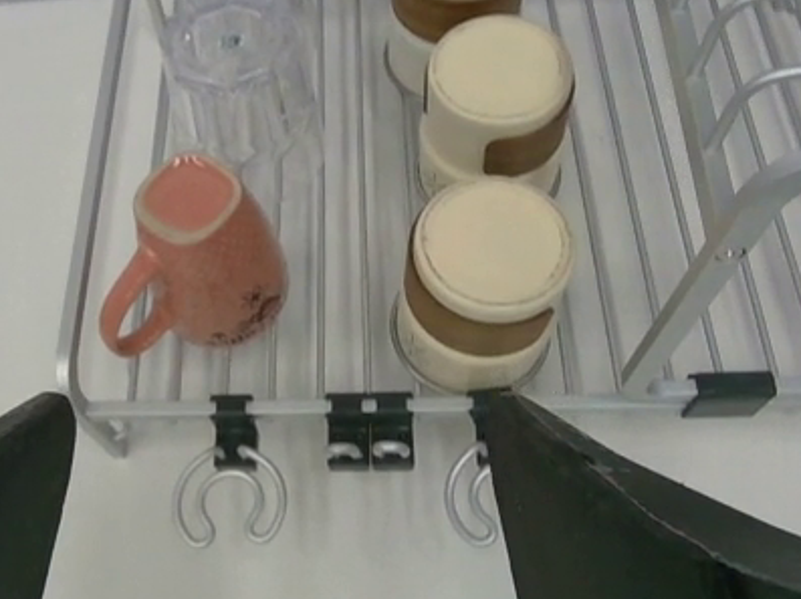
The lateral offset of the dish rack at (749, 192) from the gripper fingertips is 5 inches to the right.
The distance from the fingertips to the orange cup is 8 inches.
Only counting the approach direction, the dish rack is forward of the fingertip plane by 3 inches.
